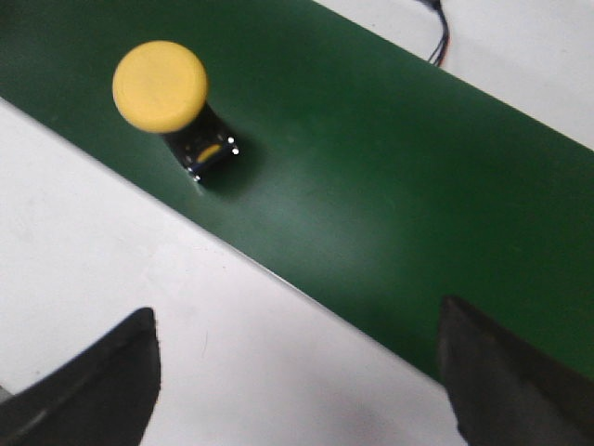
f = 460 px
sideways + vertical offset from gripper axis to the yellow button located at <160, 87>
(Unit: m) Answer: Shift 0.054 m left and 0.054 m up.
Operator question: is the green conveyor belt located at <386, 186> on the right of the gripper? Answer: yes
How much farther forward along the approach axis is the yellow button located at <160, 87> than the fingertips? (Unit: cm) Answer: Estimated 8.1 cm.
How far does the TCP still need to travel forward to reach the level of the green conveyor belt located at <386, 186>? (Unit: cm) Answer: 13.9 cm along the approach axis.
